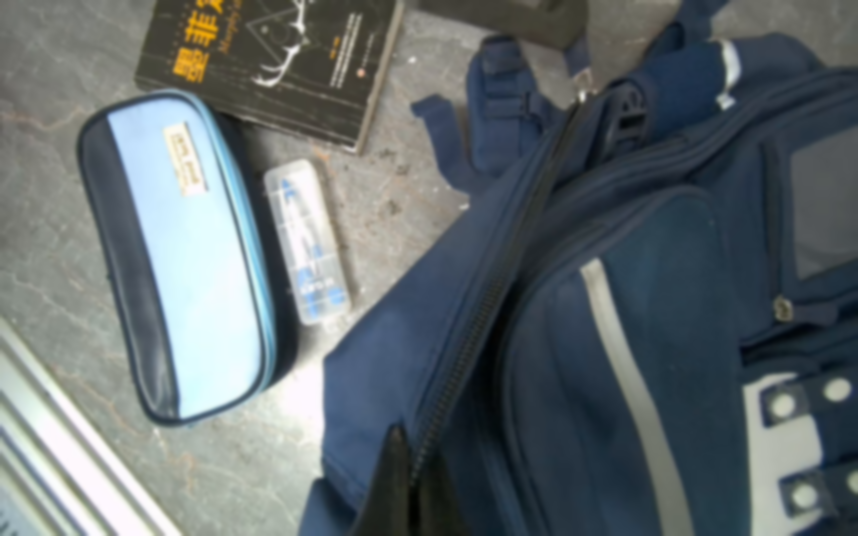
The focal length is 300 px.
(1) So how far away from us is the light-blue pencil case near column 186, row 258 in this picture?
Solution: around 22.9 cm
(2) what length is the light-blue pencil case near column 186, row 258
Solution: around 23.3 cm
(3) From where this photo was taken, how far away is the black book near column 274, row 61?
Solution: around 25.8 cm
